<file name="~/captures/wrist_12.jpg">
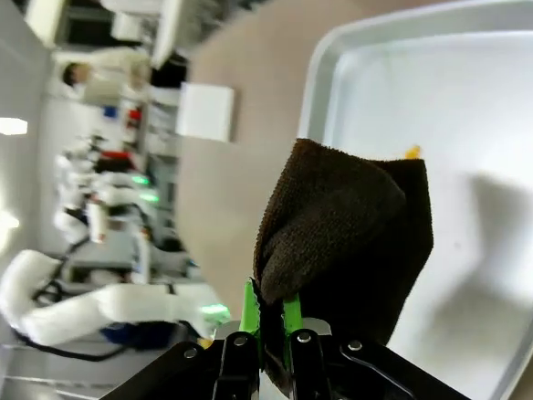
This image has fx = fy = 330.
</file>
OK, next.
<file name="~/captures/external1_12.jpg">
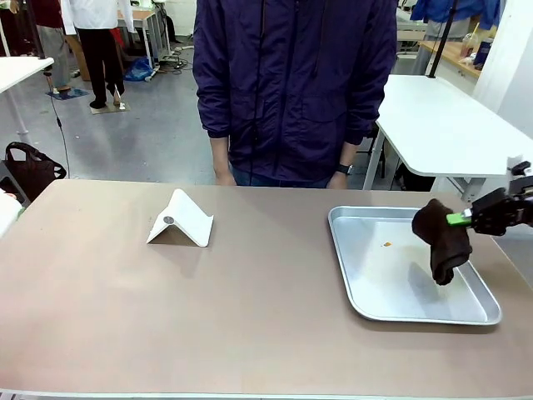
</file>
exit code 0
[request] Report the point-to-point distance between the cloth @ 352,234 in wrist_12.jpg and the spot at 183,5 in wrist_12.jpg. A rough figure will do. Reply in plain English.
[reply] In the real scene, the cloth @ 352,234 in wrist_12.jpg and the spot at 183,5 in wrist_12.jpg are separated by 1.88 m, point to point.
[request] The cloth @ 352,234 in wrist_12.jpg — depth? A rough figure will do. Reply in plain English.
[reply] From where the picture was taken, the cloth @ 352,234 in wrist_12.jpg is about 0.13 m away.
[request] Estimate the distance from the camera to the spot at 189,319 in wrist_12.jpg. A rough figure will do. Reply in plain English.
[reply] The picture puts the spot at 189,319 in wrist_12.jpg at a depth of 0.95 m.
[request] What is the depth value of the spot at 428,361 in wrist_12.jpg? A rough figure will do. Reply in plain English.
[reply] From where the picture was taken, the spot at 428,361 in wrist_12.jpg is about 0.23 m away.
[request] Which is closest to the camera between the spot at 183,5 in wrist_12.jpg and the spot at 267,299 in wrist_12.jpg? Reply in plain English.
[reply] From the camera's viewpoint, the closer of the spot at 183,5 in wrist_12.jpg and the spot at 267,299 in wrist_12.jpg is the spot at 267,299 in wrist_12.jpg.
